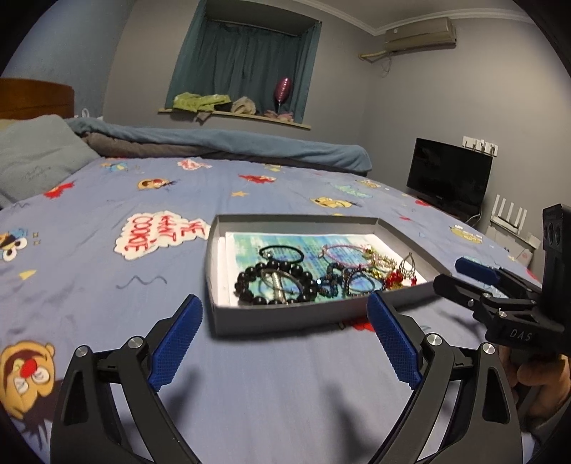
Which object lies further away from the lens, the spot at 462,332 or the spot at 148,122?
the spot at 148,122
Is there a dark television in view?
yes
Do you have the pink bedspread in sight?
no
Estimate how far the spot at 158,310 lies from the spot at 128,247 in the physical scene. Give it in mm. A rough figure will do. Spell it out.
one hundred twenty-seven millimetres
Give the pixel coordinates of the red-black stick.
red-black stick not found
